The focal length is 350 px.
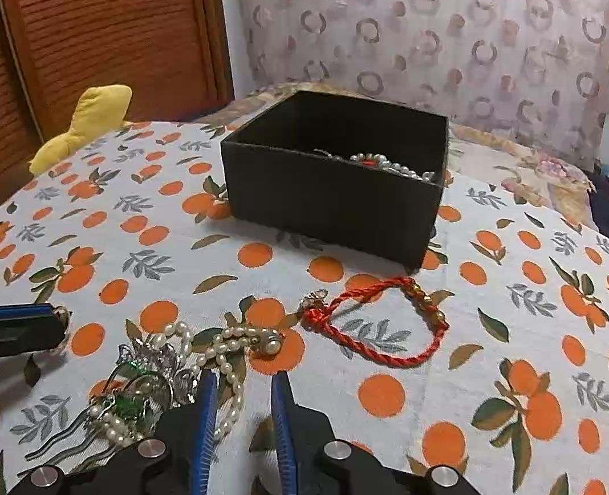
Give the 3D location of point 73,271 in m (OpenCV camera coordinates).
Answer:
(-0.150, 0.012, 0.195)

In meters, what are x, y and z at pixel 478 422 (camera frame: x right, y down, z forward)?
(0.081, 0.073, 0.129)

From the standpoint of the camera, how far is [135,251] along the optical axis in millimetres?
210

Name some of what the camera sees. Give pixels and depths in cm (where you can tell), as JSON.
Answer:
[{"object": "black box", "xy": [332, 201], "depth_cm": 19.6}, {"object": "red cord bracelet", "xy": [382, 326]}]

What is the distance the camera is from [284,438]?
82 millimetres

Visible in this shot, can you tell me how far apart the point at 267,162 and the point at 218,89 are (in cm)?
127.4

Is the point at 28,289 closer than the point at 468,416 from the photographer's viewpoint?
No

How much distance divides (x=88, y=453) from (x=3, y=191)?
51.5cm

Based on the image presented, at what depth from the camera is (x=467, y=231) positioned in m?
0.232

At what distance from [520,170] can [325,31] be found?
1393 millimetres

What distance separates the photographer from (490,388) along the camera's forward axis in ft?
0.464

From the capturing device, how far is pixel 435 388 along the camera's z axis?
0.143 meters

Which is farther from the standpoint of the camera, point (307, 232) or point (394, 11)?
point (394, 11)

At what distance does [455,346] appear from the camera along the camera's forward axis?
16.0cm

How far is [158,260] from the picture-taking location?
0.665 feet

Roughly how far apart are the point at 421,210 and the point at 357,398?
0.321 feet

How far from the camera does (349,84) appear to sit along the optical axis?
76.58 inches

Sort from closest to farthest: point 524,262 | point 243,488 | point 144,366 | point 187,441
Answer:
1. point 187,441
2. point 243,488
3. point 144,366
4. point 524,262
